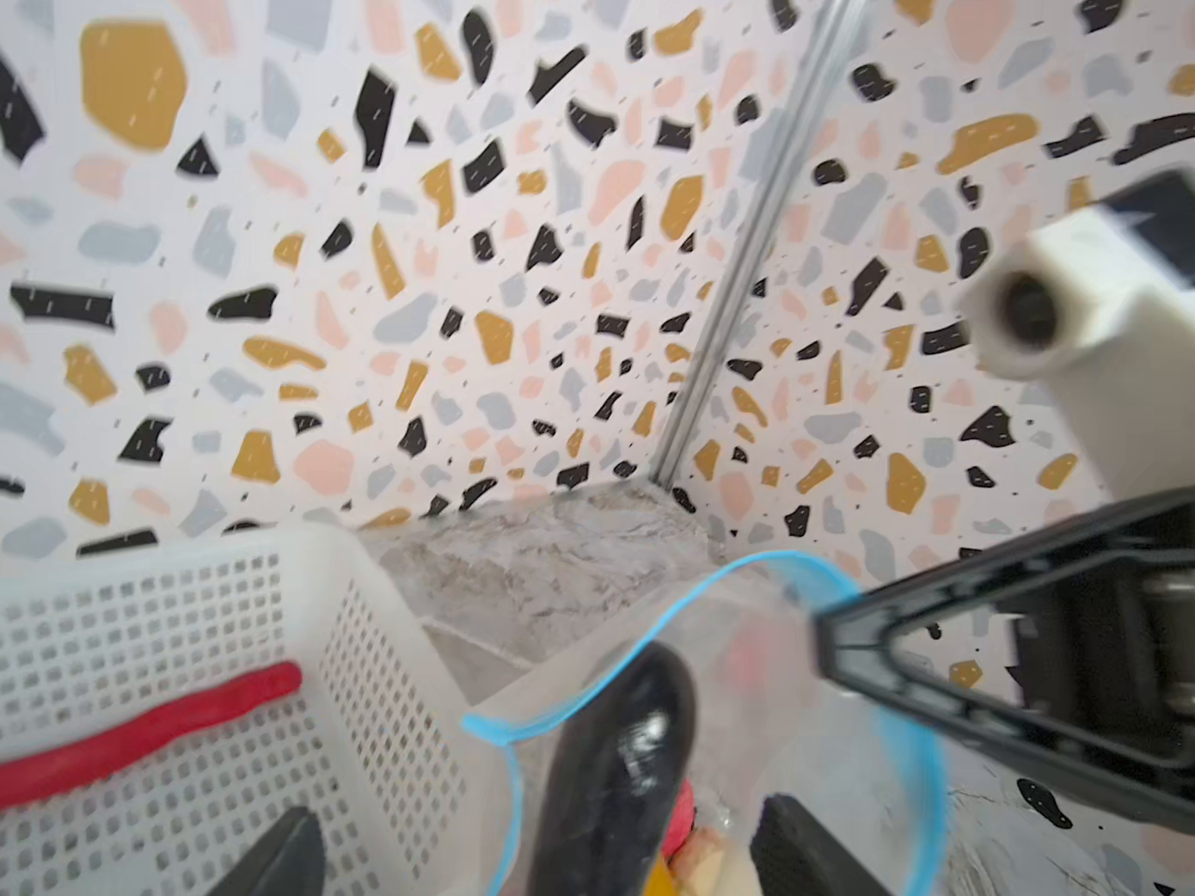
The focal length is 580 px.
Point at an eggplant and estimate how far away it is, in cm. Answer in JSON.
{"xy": [603, 796], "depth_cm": 18.5}
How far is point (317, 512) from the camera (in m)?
0.58
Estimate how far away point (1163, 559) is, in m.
0.12
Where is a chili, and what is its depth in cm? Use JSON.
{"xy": [35, 762], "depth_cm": 32.5}
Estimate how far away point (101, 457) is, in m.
0.44
